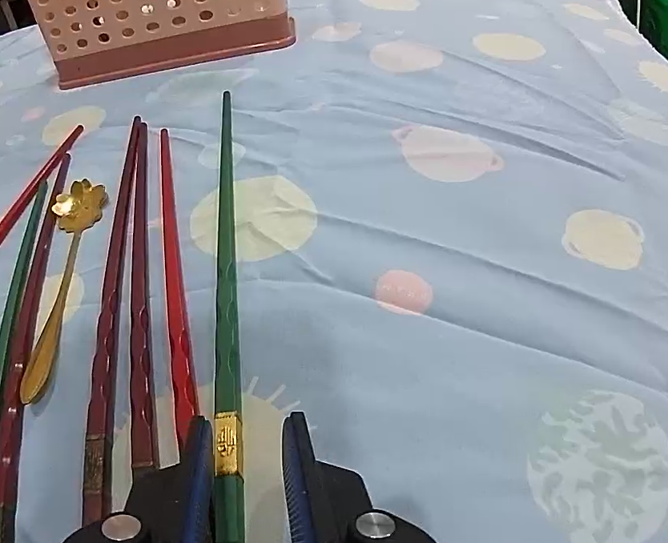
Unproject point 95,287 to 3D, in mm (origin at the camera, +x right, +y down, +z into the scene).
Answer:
(-94, 6, 181)

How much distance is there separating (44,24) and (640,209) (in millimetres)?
390

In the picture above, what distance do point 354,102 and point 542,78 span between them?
0.127 m

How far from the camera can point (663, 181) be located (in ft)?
0.694

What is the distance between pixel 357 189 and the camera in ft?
0.687

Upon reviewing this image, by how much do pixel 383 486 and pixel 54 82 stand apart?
385 mm

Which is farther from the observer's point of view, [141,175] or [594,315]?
[141,175]

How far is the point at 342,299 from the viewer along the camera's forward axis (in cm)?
17.1

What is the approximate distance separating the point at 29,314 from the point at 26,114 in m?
0.212

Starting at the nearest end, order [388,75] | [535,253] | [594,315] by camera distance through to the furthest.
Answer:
[594,315]
[535,253]
[388,75]

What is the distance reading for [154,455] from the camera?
0.132m

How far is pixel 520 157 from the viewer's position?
0.222 meters

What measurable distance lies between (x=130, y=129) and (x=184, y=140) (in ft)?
0.137

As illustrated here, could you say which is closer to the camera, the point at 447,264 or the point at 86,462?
the point at 86,462

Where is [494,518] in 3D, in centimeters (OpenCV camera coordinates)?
(4.6, 6.5, 11.8)

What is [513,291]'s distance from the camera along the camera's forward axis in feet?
0.556

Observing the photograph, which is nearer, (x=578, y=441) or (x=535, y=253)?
(x=578, y=441)

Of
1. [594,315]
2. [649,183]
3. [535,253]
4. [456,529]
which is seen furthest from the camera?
[649,183]

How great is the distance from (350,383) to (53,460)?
9.8 cm

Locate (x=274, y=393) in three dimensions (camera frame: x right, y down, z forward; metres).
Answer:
(-0.018, 0.037, 0.147)

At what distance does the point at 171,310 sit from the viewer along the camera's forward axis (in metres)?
0.169

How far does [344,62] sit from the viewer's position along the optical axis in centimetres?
29.6

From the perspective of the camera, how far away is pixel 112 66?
31.7 centimetres
